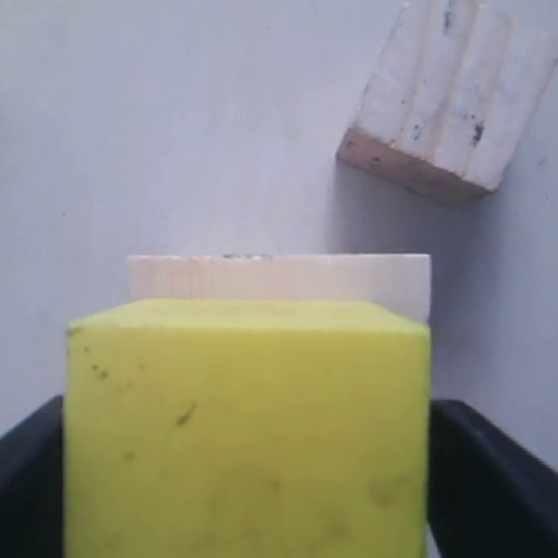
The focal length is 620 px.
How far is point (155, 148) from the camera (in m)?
0.242
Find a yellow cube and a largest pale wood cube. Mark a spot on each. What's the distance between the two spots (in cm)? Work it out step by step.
Yellow cube: pixel (245, 437), depth ≈ 9.6 cm
Largest pale wood cube: pixel (458, 83), depth ≈ 19.0 cm
Gap in the image plane ≈ 10.4 cm
Depth gap = 19.0 - 9.6 = 9.4 cm
Distance = √(gap in the image plane² + depth gap²) = √(10.4² + 9.4²) = 14.0 cm
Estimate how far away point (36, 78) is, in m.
0.243
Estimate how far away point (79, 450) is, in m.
0.095
